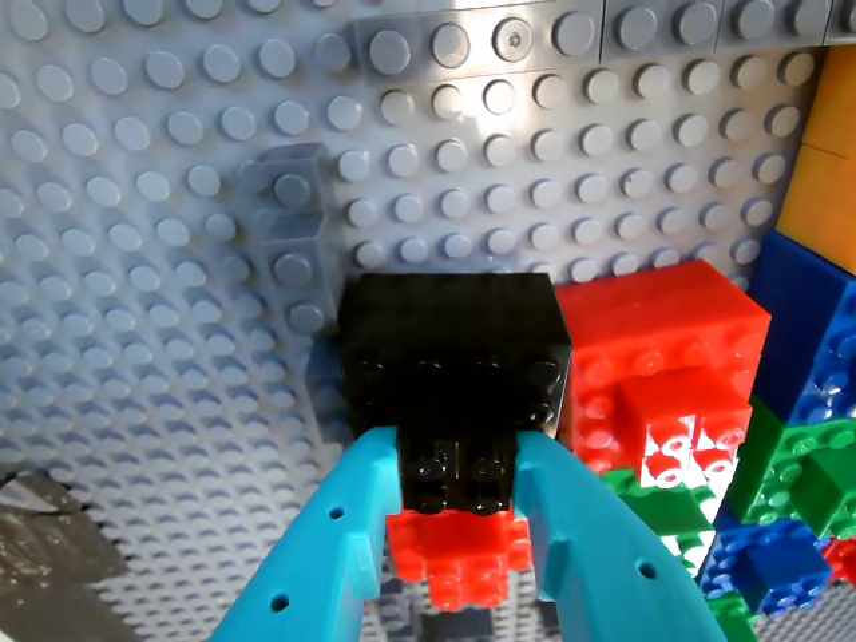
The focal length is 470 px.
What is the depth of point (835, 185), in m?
0.070
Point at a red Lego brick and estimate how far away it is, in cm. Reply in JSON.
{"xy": [670, 335], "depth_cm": 7.1}
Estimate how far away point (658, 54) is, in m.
0.059
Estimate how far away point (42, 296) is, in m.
0.079
